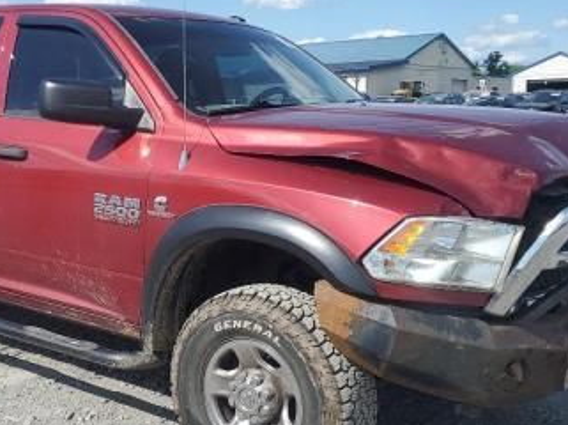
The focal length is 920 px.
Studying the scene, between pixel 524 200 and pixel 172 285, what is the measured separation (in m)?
1.47

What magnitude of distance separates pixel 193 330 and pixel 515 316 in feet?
4.13

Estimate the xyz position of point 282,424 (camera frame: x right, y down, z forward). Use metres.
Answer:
(-0.01, 0.84, 3.66)

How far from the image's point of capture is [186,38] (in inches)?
179

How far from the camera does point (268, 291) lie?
12.0 ft

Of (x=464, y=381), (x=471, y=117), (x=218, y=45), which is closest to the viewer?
(x=464, y=381)

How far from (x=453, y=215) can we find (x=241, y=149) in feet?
2.96

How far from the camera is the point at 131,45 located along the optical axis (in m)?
4.28

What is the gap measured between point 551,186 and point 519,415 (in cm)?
156

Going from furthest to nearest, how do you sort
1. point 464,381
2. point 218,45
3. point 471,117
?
1. point 218,45
2. point 471,117
3. point 464,381

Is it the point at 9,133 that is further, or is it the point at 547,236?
the point at 9,133

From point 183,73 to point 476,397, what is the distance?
1917mm

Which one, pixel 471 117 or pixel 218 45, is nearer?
pixel 471 117

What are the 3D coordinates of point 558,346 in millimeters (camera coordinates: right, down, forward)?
(975, 481, 3414)

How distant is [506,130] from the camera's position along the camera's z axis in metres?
3.70

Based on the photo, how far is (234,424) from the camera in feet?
12.3

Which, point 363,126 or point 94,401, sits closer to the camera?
point 363,126

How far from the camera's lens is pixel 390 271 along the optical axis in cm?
332

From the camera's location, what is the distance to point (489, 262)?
10.8 ft

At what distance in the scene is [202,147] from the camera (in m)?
3.83

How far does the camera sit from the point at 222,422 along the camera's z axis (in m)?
3.78

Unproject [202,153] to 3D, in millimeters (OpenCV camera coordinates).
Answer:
(-337, -245, 3822)

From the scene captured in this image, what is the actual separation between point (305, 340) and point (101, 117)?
4.27 feet
